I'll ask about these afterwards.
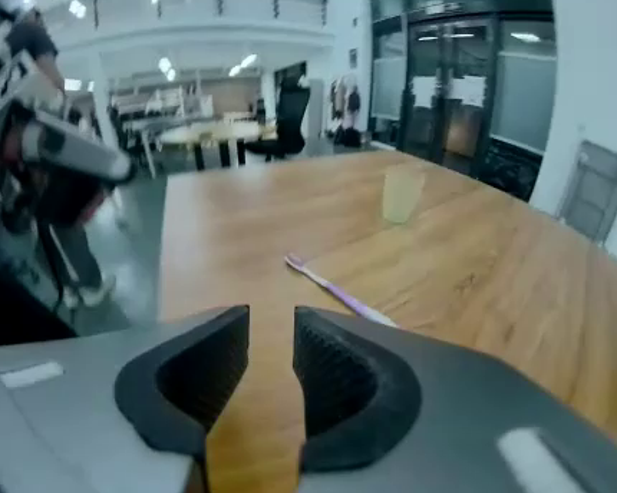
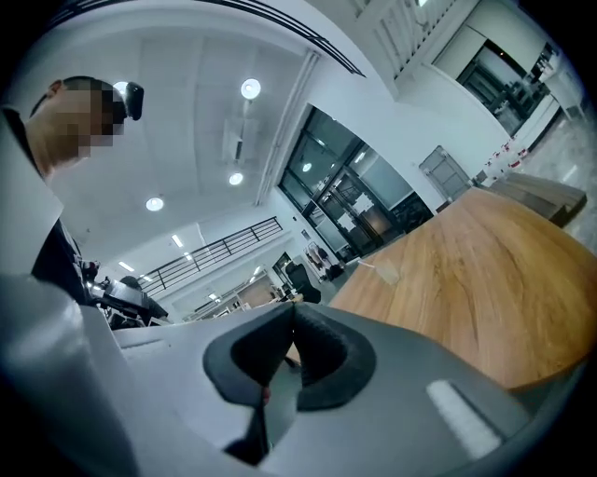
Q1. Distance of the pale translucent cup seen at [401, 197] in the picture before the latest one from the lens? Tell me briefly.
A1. 37.2 cm.

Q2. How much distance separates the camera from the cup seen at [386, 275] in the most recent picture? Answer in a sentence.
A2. The cup seen at [386, 275] in the most recent picture sits about 47.4 cm away.

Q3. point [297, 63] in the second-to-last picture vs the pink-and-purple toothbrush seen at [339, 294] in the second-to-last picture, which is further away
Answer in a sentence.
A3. Point [297, 63] in the second-to-last picture is the farther one.

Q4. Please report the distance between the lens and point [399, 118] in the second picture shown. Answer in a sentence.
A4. I'd say 185.2 cm.

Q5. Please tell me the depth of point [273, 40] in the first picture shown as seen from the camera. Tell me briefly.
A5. Maybe 306.1 cm.

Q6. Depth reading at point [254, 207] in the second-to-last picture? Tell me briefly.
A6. 41.6 cm.

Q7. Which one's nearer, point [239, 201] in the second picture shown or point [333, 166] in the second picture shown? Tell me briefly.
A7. Looks like point [333, 166] in the second picture shown.

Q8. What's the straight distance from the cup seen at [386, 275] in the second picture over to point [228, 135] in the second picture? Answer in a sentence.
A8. They're about 450.0 cm apart.

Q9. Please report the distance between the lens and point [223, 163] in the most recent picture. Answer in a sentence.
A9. That's 415.5 cm.

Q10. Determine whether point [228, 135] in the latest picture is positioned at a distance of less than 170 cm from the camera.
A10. no

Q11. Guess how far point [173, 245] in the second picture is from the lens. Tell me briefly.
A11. Approximately 475.2 cm.

